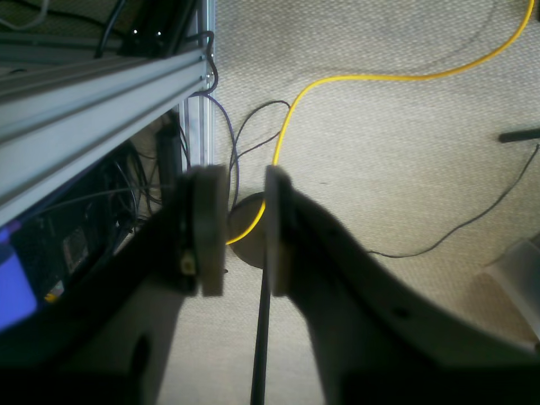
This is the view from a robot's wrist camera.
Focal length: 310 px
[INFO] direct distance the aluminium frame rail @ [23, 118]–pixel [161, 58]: 9in
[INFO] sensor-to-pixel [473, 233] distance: 30in
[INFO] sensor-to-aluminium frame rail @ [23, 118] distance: 7in
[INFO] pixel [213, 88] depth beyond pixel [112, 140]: 13in
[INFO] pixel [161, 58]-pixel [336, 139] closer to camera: pixel [161, 58]
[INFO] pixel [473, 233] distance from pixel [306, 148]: 18in
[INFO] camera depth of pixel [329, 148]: 27in
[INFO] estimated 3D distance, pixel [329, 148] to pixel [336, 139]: 1in
